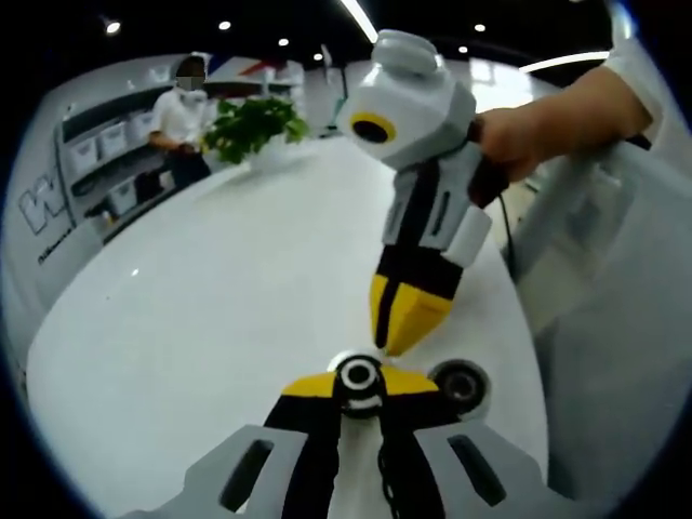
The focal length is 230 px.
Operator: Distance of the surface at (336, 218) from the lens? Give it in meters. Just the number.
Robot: 0.336
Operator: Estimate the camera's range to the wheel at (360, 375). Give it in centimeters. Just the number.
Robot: 12.6
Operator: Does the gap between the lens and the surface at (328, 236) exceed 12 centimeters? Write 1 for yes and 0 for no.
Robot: 1
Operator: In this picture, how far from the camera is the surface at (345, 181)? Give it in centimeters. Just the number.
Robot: 50.2
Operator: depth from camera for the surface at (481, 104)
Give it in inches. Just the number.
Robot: 129.5
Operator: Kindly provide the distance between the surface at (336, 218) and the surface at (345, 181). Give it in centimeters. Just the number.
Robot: 20.8
